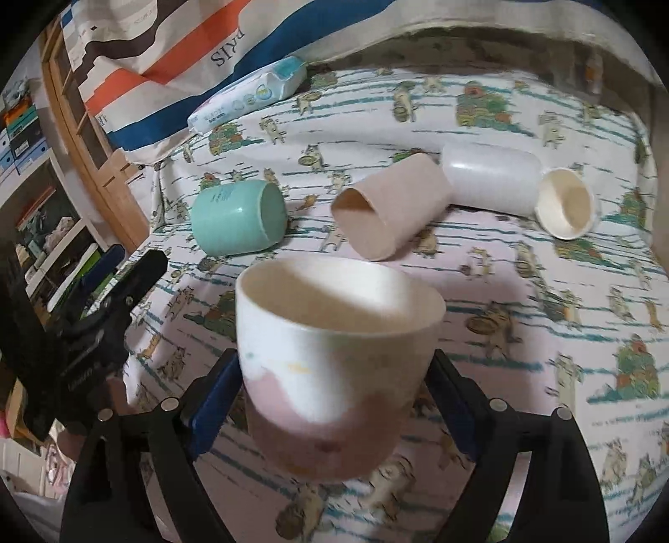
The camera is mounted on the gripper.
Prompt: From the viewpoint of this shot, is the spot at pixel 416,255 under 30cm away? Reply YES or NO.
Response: YES

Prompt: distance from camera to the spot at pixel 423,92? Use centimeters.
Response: approximately 23.4cm

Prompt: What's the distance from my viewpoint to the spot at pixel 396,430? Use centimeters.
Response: approximately 9.0cm

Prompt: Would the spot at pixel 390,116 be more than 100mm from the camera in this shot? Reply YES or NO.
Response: YES

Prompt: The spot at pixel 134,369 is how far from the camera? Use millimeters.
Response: approximately 219mm

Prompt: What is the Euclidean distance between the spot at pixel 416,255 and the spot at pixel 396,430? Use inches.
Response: approximately 7.0in

